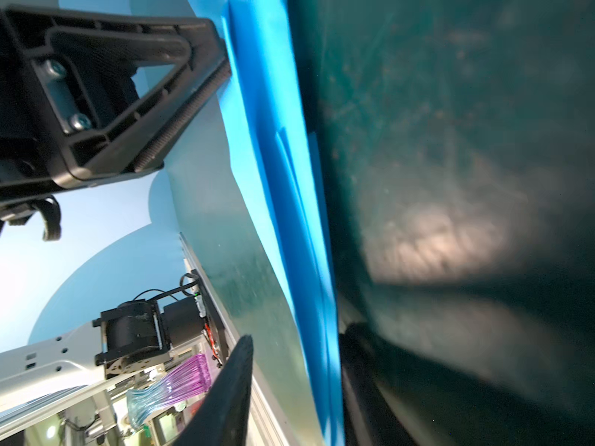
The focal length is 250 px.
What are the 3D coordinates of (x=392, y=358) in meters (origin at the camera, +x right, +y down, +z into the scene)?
(0.027, 0.036, 0.074)

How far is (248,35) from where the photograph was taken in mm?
86

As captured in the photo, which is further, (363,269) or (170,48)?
(170,48)

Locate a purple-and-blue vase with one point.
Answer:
[170,382]

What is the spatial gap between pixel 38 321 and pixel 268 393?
674 millimetres

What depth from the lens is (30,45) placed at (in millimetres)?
90

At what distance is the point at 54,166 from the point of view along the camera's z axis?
0.100 meters

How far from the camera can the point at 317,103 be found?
0.074 meters

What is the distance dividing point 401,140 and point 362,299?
0.046m

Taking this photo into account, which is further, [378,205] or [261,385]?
[261,385]

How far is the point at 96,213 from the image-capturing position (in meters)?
0.565

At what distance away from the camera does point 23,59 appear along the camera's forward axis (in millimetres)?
88

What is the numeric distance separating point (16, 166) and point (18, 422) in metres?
0.385

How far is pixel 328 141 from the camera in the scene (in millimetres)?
74

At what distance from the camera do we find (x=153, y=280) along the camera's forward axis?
26.32 inches

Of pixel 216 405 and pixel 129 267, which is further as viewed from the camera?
pixel 129 267

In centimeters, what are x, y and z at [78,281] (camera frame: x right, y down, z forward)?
(-51.6, 12.9, 58.3)

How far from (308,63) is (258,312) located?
0.497 feet
